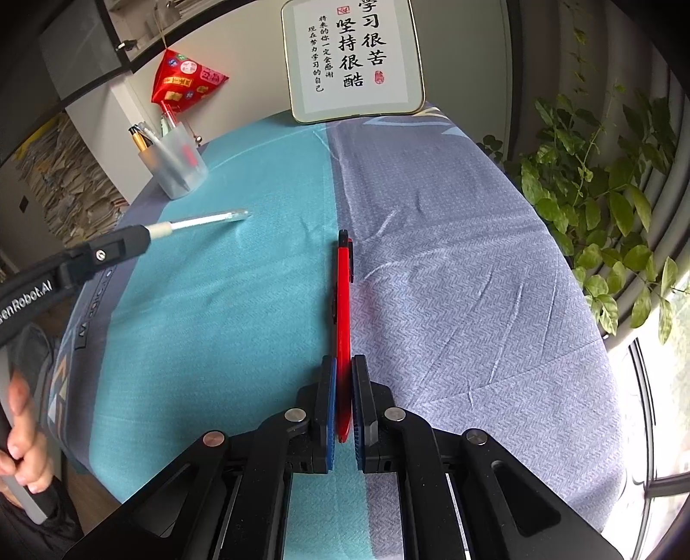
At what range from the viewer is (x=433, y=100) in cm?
56.5

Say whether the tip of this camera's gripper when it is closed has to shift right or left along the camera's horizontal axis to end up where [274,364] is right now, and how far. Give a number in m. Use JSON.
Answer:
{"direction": "left", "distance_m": 0.039}

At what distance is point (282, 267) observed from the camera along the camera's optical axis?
0.179 metres

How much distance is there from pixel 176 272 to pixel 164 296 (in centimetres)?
2.8

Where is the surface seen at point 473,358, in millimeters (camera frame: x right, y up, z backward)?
(64, -31, -116)

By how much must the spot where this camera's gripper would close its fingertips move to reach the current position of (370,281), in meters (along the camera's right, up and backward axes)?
(0.015, 0.044, -0.025)

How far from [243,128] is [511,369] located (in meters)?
0.570

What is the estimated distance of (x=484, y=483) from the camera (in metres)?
0.047

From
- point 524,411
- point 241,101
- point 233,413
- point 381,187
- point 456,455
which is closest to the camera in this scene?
point 456,455

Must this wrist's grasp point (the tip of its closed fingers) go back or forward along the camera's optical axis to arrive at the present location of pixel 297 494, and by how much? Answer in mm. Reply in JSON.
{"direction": "back", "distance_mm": 31}

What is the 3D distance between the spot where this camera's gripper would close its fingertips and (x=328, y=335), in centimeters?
2.2

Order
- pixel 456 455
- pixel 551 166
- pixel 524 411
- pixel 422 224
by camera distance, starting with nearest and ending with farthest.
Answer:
pixel 456 455 < pixel 524 411 < pixel 422 224 < pixel 551 166

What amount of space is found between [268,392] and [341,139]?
0.913 feet

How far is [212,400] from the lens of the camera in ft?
0.445

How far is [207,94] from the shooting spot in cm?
48.0

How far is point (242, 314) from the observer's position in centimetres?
16.5

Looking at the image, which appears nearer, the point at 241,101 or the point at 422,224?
the point at 422,224

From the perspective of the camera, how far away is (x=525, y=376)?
0.103 m

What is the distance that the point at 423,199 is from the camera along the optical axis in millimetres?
186

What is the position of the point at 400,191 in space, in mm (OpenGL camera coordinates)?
(46, 83, -198)

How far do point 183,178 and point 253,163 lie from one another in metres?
0.106

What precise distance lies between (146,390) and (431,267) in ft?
0.712

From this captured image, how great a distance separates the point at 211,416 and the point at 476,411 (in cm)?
14.2

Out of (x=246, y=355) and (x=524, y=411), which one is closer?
(x=524, y=411)

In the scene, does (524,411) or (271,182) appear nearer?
(524,411)

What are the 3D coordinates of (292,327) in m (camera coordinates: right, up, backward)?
(-0.029, -0.019, -0.151)

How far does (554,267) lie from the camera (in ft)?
0.416
